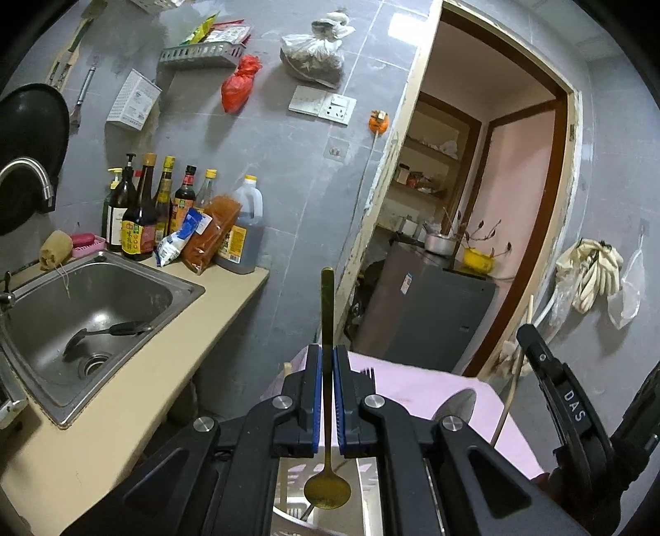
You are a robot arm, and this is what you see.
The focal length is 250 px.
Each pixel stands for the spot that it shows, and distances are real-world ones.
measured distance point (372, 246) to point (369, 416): 195.8 cm
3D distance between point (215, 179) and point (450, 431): 77.2 cm
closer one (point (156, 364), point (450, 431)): point (450, 431)
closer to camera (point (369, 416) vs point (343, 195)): point (369, 416)
